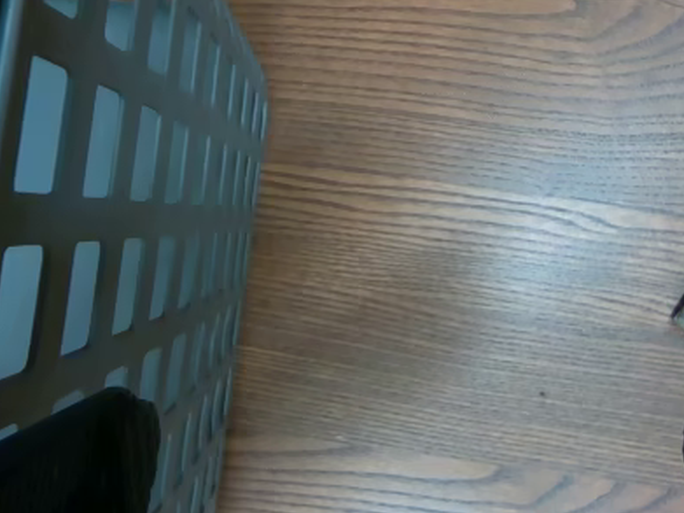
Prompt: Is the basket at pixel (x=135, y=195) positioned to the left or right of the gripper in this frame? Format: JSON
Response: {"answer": "left"}

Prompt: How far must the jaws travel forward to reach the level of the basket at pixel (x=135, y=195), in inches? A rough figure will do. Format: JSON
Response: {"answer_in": 3}

